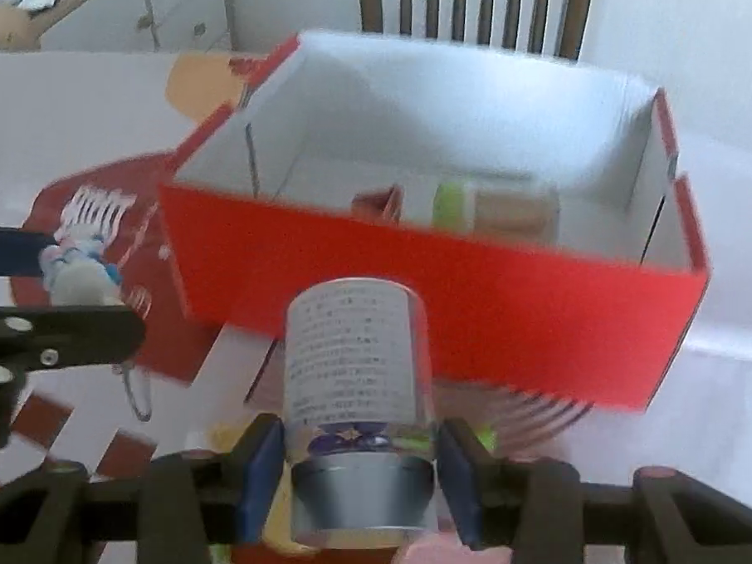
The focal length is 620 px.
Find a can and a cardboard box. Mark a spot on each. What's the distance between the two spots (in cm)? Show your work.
Can: pixel (359, 414), depth ≈ 13.3 cm
Cardboard box: pixel (585, 316), depth ≈ 27.7 cm
Offset in the image plane ≈ 10.6 cm
Depth offset = 27.7 - 13.3 = 14.4 cm
Distance = √(offset in the image plane² + depth offset²) = √(10.6² + 14.4²) = 17.9 cm
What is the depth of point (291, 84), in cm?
44.7
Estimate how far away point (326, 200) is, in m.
0.465
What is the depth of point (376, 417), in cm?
13.3
